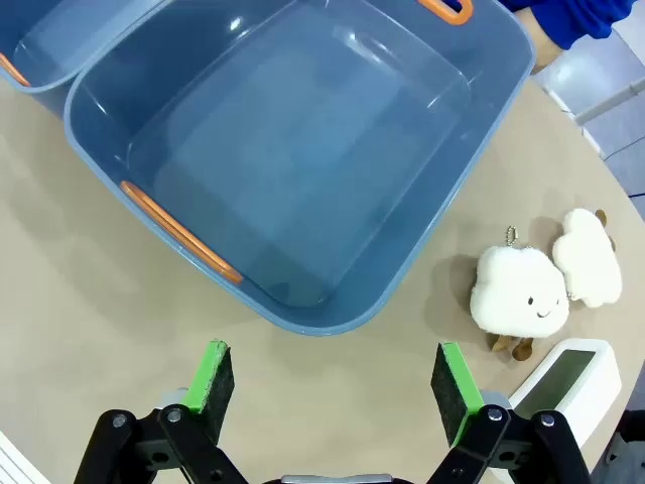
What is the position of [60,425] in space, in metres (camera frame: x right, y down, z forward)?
(-0.204, 0.137, 0.208)

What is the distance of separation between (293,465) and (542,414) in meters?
0.207

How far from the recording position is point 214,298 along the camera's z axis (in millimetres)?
244

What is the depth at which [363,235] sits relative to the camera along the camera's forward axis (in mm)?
257

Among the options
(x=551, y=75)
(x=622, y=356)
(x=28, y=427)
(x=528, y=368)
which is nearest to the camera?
(x=28, y=427)

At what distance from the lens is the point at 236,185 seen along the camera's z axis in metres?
0.248

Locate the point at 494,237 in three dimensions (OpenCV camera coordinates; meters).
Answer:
(0.145, -0.010, 0.289)

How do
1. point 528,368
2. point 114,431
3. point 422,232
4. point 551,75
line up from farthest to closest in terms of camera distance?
point 551,75, point 528,368, point 422,232, point 114,431

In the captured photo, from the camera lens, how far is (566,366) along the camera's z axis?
248mm

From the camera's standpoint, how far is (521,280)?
0.788 ft

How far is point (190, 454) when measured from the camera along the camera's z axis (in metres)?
0.076

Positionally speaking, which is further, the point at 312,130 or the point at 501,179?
the point at 501,179

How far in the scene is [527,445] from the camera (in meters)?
0.082

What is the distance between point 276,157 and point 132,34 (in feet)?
0.432

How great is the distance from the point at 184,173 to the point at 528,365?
32.4 centimetres

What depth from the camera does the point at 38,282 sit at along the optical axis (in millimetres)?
220

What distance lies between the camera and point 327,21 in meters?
0.279

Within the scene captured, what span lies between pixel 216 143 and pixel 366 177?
0.368 ft

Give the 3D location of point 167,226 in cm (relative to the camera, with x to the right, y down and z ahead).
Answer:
(-7.7, -1.1, 17.0)

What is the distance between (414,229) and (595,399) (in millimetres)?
211

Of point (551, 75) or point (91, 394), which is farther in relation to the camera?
point (551, 75)

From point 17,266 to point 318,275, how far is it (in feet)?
0.790

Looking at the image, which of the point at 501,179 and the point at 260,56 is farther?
the point at 501,179
